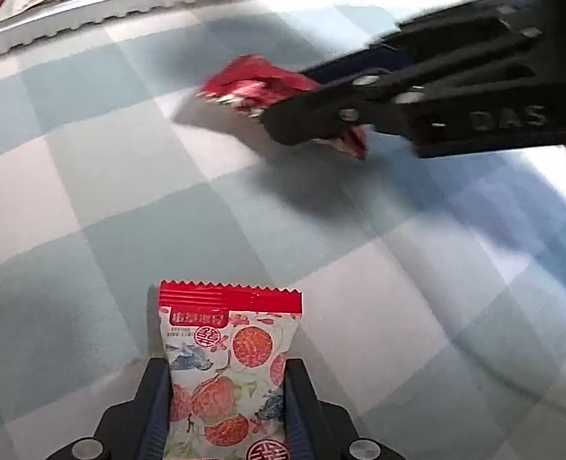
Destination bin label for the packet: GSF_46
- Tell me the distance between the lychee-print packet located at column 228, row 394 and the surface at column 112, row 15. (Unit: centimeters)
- 21.7 cm
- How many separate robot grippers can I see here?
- Two
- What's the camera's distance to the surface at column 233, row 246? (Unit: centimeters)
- 15.3 cm
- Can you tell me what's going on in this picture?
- Two black grippers are over a checkered cloth, one around a small fruit-patterned packet and the other holding something red and shiny.
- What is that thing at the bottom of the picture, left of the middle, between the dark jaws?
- A small packet with a fruit print
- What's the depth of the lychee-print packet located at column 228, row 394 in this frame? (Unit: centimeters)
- 10.7 cm
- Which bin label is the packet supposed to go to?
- The packet should go to the bin labelled GSF_46.
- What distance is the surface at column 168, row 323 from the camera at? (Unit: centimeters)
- 11.8 cm
